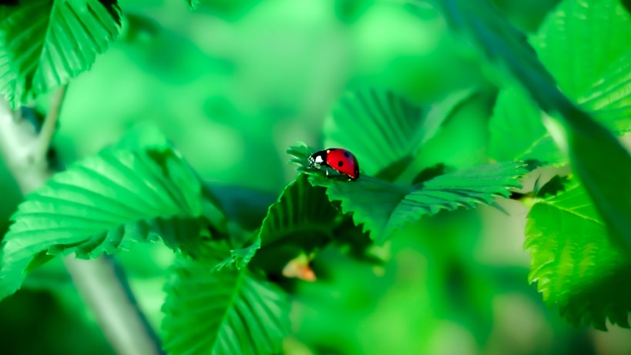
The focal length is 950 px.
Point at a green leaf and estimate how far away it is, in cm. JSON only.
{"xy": [411, 199], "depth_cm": 12.8}
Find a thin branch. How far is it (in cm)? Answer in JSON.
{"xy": [49, 123], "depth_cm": 15.7}
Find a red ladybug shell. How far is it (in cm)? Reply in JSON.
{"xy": [337, 162], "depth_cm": 14.3}
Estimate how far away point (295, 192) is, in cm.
13.7
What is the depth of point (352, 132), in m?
0.168
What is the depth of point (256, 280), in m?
0.153
